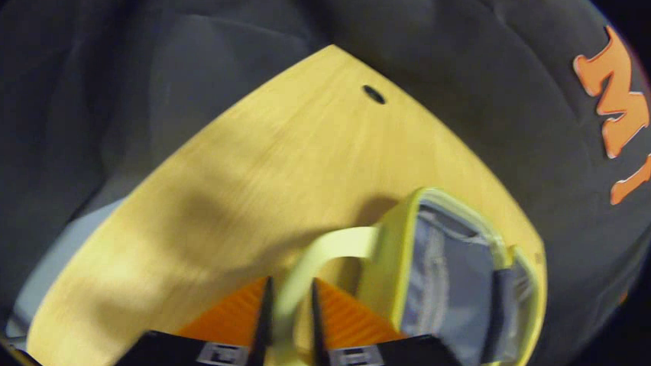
### Estimate depth: the surface at (507, 200).
By my estimate, the surface at (507, 200) is 60.7cm from the camera.

### Quick one: the table at (236, 203) or the surface at (271, 2), which is farther out from the camera?
Between the table at (236, 203) and the surface at (271, 2), the one that lies farther from the camera is the surface at (271, 2).

### Work out how far the surface at (328, 142) is from the camera's viewpoint.
The distance between the camera and the surface at (328, 142) comes out to 29.1cm.

### Pick the nearer of the surface at (196, 302) and the surface at (345, 79).
Comparing how far the surface at (196, 302) and the surface at (345, 79) are from the camera, the nearer is the surface at (196, 302).

### Quick one: depth of the surface at (455, 20)?
The surface at (455, 20) appears at a camera distance of 34.1cm.

### What's the depth to the surface at (369, 37)?
The surface at (369, 37) appears at a camera distance of 45.7cm.

### Calculate the distance from the surface at (328, 142) to the table at (236, 203).
The surface at (328, 142) and the table at (236, 203) are 14.9cm apart.

